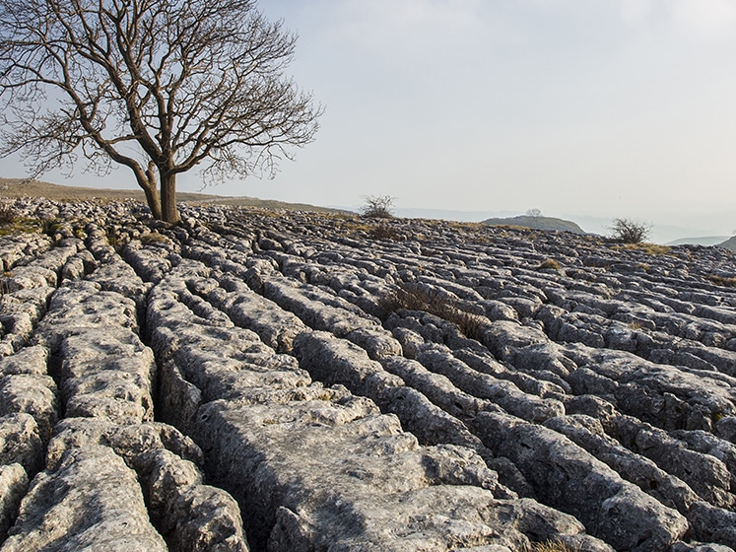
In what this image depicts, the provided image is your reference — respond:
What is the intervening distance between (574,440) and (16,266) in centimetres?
1536

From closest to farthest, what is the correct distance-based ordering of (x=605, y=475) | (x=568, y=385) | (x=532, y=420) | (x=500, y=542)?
(x=500, y=542) → (x=605, y=475) → (x=532, y=420) → (x=568, y=385)

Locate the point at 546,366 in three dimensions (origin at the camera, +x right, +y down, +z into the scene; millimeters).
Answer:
(2732, 1326, 9532)

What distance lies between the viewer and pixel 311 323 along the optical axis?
1202 cm

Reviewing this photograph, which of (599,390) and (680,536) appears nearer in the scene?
(680,536)

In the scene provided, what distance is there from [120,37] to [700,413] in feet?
90.9

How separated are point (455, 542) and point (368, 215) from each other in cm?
3793

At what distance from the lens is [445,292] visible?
14.0m

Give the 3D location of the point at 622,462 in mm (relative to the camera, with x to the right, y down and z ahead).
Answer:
(2559, 1831, 6352)

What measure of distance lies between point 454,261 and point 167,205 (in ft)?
51.4

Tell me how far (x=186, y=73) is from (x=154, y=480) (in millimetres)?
25462

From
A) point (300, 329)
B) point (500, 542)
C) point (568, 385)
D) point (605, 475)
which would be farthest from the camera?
point (300, 329)

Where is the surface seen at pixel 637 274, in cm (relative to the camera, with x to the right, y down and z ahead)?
(837, -9, 1885)

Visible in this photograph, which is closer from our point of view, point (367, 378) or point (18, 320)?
point (367, 378)

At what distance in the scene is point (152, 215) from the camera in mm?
31384

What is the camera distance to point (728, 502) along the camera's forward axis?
20.0 feet

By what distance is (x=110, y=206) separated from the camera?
4054 centimetres

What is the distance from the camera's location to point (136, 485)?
573 cm

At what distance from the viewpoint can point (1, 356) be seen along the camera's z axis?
31.1 feet

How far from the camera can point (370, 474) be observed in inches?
235

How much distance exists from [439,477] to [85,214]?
30.7m

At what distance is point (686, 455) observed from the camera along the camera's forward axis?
6490mm

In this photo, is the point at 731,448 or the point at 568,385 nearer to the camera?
the point at 731,448
